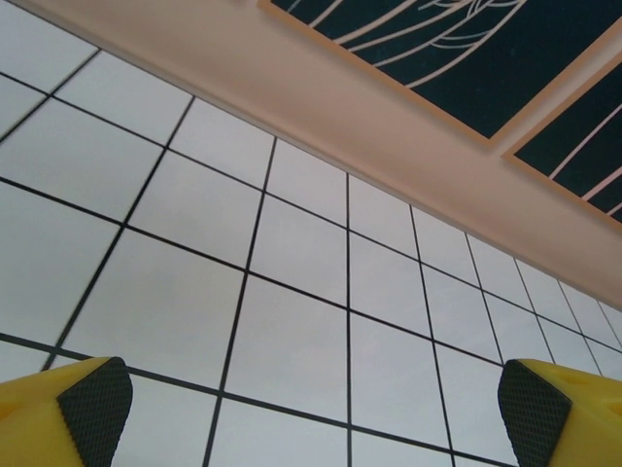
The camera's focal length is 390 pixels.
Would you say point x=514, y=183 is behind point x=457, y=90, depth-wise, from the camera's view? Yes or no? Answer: Yes.
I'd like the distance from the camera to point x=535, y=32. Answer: 391 millimetres.
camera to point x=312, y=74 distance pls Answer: 437 millimetres.
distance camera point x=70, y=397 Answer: 73 millimetres.
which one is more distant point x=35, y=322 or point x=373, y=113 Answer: Point x=373, y=113.
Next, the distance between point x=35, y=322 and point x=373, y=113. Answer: 395 millimetres.
